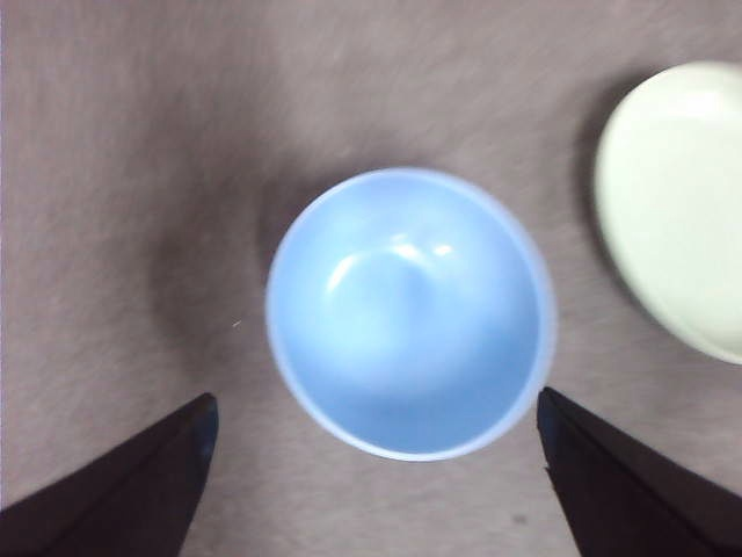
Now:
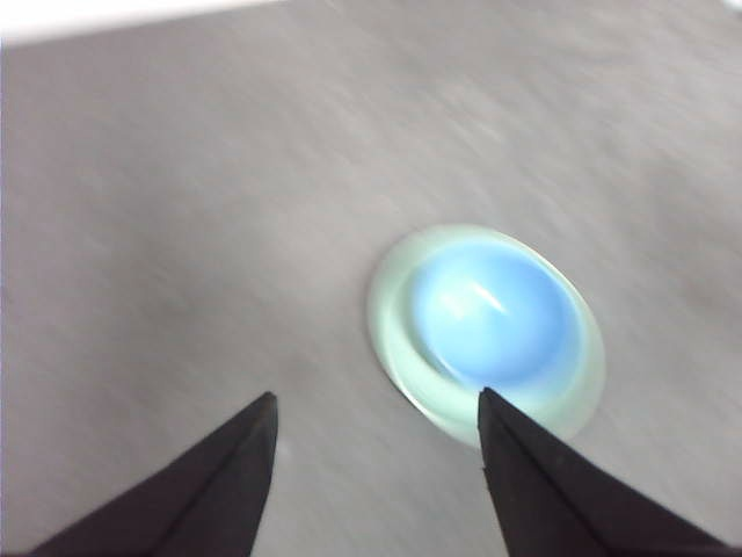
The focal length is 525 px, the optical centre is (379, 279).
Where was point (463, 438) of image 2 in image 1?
[687, 344]
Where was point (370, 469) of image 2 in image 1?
[564, 346]
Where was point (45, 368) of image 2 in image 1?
[194, 97]
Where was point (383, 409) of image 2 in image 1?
[596, 278]
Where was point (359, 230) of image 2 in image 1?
[619, 30]
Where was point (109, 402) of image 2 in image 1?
[267, 165]
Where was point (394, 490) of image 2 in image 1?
[587, 380]
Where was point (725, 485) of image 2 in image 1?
out of view
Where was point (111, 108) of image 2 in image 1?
out of view
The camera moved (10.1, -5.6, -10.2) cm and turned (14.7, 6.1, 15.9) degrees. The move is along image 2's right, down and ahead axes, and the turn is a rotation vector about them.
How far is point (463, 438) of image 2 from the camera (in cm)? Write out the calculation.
In image 1: (687, 344)
Lens distortion: small
With the camera's turn undone = (687, 344) rotated by (-14.7, -6.1, -15.9) degrees = (652, 398)
Shift in x = 652 - 463 = 189 px
Pixels from centre = 652 - 379 = 273 px
Depth = (focal length × move right - pixels from centre × move ahead) / shift = (525 × 10.1 - 273 × (-10.2)) / 189 = (5302.5 - (-2784.6)) / 189 = 8087.1 / 189 = 42.8 cm
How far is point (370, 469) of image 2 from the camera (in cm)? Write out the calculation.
In image 1: (564, 346)
Lens distortion: small
With the camera's turn undone = (564, 346) rotated by (-14.7, -6.1, -15.9) degrees = (542, 436)
Shift in x = 542 - 370 = 172 px
Pixels from centre = 542 - 379 = 163 px
Depth = (focal length × move right - pixels from centre × move ahead) / shift = (525 × 10.1 - 163 × (-10.2)) / 172 = (5302.5 - (-1662.6)) / 172 = 6965.1 / 172 = 40.5 cm
